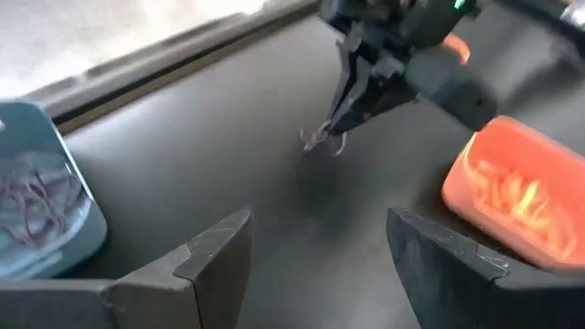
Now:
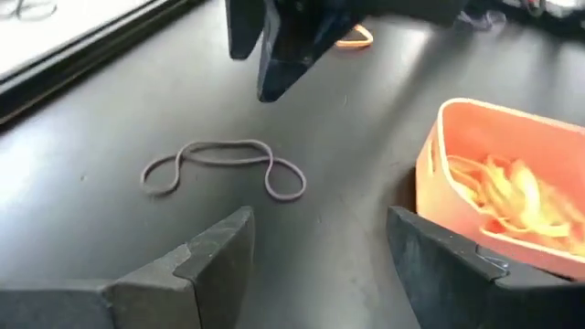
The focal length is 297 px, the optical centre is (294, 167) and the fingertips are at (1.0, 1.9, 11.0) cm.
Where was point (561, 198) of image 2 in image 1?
[563, 216]
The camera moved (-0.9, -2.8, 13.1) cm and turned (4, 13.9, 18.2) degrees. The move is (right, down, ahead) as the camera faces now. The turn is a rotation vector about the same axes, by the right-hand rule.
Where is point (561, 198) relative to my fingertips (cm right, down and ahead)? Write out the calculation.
Match in image 1: (563, 216)
Lens distortion: small
Without the rotation = (563, 216) rotated by (-4, -13.9, -18.2) degrees = (460, 164)
Parallax in x = 460 - 561 = -101 px
Pixels from centre = 460 - 294 = 166 px
Depth = (focal length · move right - pixels from centre · move ahead) / parallax = (297 · (-0.9) - 166 · 13.1) / (-101) = (-267.3 - 2174.6) / (-101) = -2441.9 / (-101) = 24.2 cm
Right of the camera ≈ 22.1 cm
Down from the camera ≈ 2.6 cm
Offset = (right, down, depth) - fingertips = (22.1, 2.6, 24.2) - (1.0, 1.9, 11.0) = (21.1, 0.7, 13.2) cm
Is that point where the fingertips would close? no
